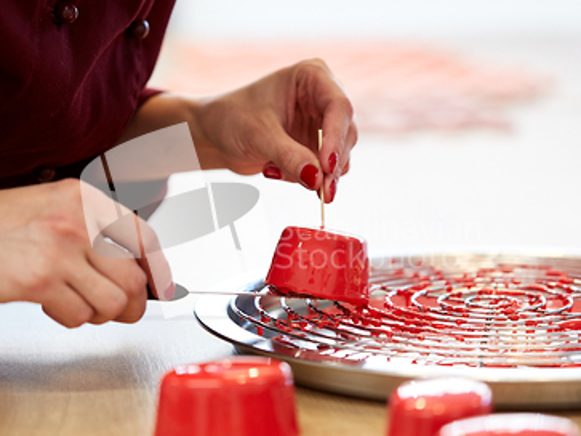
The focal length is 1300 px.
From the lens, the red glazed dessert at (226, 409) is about 65.2 cm away.
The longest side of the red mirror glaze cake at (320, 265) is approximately 6.3 cm.
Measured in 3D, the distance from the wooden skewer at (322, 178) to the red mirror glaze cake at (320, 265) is 12.4 cm.
